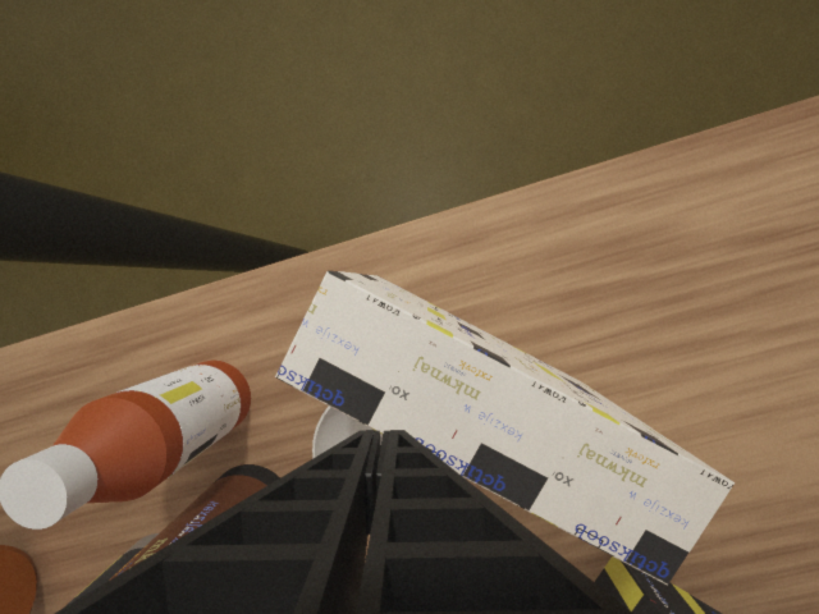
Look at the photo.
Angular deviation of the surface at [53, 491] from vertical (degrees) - 90 deg
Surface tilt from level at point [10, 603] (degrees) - 90 deg
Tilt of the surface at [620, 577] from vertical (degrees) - 0 deg
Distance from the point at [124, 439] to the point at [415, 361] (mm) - 151 mm
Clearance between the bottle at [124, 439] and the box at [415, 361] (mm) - 89 mm
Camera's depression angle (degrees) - 85 deg
